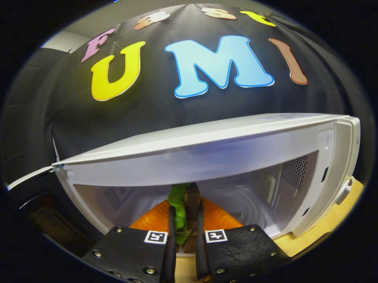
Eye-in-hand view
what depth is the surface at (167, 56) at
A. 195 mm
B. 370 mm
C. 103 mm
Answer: B
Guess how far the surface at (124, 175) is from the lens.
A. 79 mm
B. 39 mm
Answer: A
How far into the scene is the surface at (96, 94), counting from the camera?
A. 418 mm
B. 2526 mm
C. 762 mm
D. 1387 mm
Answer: A
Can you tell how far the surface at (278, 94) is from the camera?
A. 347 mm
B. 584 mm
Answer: A
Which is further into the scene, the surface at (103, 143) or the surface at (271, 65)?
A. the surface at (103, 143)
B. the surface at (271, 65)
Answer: A
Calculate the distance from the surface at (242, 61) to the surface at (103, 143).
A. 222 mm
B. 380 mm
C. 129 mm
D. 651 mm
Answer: D
